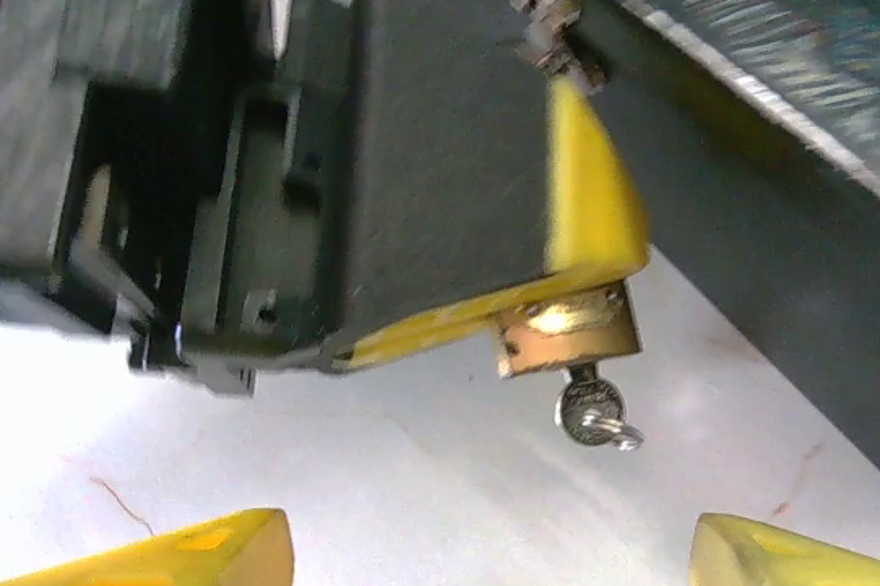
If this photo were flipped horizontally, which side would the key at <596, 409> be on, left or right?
left
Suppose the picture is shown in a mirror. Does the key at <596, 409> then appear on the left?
yes
